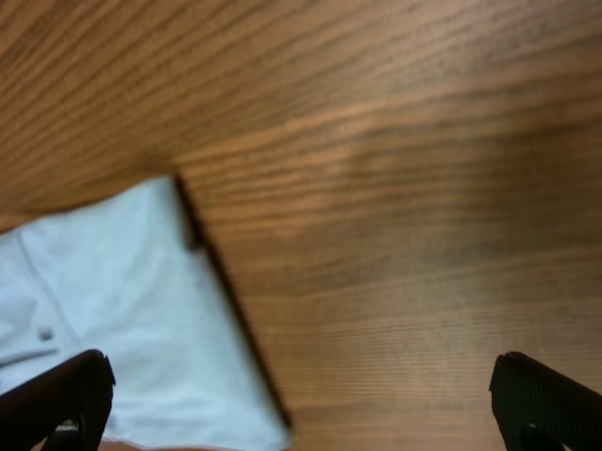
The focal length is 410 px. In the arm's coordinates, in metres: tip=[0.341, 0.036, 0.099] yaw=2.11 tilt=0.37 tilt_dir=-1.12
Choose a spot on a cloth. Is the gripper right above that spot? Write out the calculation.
Cloth: pixel (88, 281)
Where the gripper would land: (388, 214)
Gap right in the image ~ -0.198 m
Gap up in the image ~ -0.078 m
Image right, in the arm's axes = (cos(yaw), sin(yaw)) = (cos(2.11), sin(2.11)) = (-0.513, 0.858)
Image up, in the arm's axes = (-sin(yaw), cos(yaw)) = (-0.858, -0.513)
Move = gap right * image right + gap up * image up = -0.198 * (-0.513, 0.858) + (-0.078) * (-0.858, -0.513) = (0.168, -0.130) m
Goal = tip + move = (0.341, 0.036) + (0.168, -0.130) = (0.509, -0.094) m
Length of the move = sqrt(0.168**2 + (-0.130)**2) = 0.212 m
Lined up (within 0.02 m)? 0.212 >= 0.02, so no
